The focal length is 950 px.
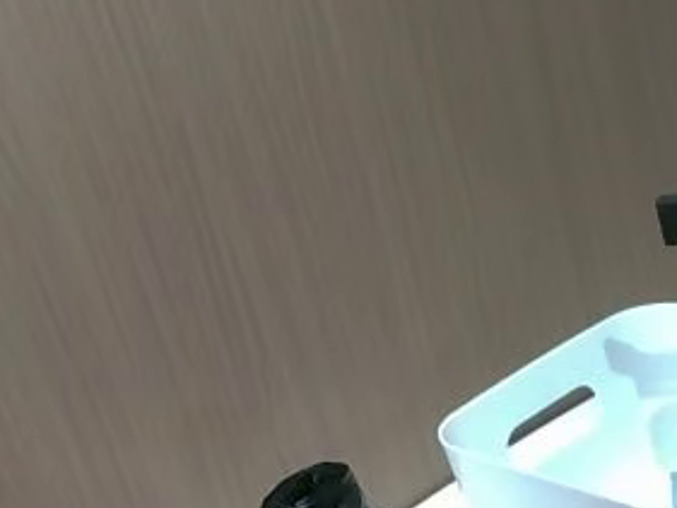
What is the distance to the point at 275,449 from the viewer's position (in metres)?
0.611

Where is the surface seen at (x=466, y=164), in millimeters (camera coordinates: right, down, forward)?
(85, -60, 682)

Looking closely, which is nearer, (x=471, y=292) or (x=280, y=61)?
(x=280, y=61)

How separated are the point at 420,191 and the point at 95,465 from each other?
28.4 cm

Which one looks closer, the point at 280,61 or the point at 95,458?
the point at 95,458

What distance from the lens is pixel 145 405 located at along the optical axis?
556 mm

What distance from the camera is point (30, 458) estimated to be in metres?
0.515

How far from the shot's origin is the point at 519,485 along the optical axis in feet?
1.559

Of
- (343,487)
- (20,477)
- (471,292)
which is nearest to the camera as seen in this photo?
(343,487)

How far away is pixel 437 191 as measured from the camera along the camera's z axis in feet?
2.193

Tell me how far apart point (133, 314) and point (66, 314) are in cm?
4.2

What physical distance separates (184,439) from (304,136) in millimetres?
204

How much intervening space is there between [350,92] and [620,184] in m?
0.255

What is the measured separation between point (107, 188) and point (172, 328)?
93 millimetres

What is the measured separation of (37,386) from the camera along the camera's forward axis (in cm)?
51.6

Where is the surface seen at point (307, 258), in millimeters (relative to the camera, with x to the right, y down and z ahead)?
(-22, 4, 614)

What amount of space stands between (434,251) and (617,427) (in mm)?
163

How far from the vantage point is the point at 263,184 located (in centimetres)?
59.2

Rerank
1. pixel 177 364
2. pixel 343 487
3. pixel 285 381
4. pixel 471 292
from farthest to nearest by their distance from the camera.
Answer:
pixel 471 292 > pixel 285 381 > pixel 177 364 > pixel 343 487

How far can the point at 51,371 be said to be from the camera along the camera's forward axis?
0.520 m

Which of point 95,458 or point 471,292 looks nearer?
point 95,458

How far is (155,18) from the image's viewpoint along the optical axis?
0.543m

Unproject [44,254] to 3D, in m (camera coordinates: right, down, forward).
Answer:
(-0.164, 0.000, 0.514)
